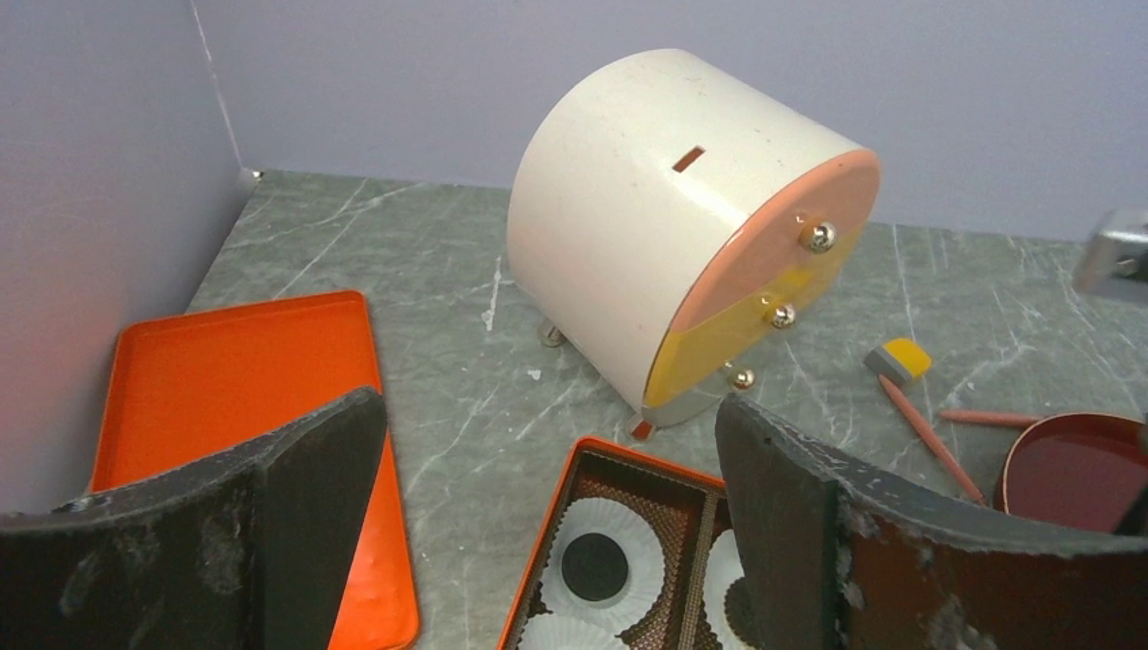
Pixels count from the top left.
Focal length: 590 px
Q: On the image's horizontal axis, does the white cylinder container at <691, 197> fall left or right of the orange lid at <229, 371>?
A: right
Q: Hey, can you tell me if the white cylinder container at <691, 197> is wider than 40 centimeters? (yes/no)
A: no
Q: Quick one: in the image, is the white cylinder container at <691, 197> down or up from the orange lid at <229, 371>?
A: up
Q: To get the orange lid at <229, 371> over to the white cylinder container at <691, 197>, would it have to move closer to the camera or farther from the camera?
A: closer
